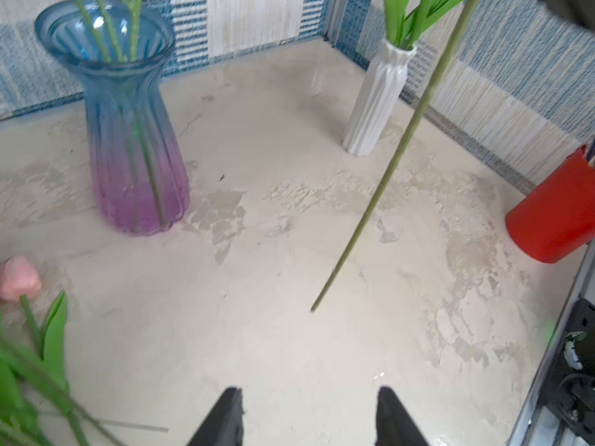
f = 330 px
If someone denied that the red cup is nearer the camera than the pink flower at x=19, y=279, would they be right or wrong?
right
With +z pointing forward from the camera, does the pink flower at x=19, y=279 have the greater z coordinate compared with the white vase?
no
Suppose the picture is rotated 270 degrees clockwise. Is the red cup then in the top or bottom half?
top
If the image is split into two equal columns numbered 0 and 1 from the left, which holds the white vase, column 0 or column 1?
column 1
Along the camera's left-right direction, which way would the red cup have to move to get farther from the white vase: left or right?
right
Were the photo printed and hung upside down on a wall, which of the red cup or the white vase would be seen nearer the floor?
the white vase
